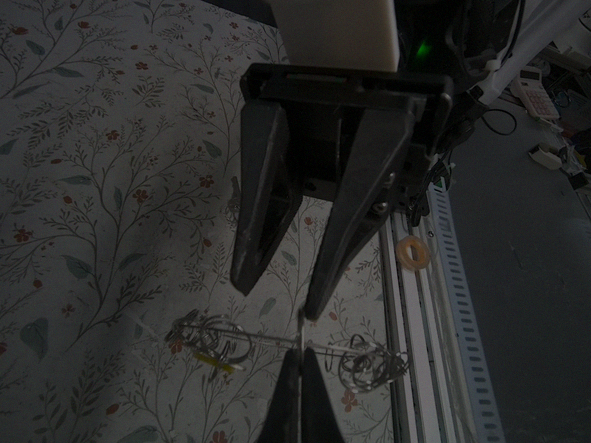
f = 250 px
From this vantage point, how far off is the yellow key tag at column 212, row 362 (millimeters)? 243
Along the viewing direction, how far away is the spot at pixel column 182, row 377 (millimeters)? 237
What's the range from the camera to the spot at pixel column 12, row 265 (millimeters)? 238
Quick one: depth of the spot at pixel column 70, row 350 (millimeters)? 224
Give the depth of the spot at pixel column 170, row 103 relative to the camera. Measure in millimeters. 360
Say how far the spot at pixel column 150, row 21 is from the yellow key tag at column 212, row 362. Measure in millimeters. 501
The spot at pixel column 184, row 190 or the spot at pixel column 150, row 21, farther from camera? spot at pixel column 150, row 21
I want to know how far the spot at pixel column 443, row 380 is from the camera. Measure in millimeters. 303
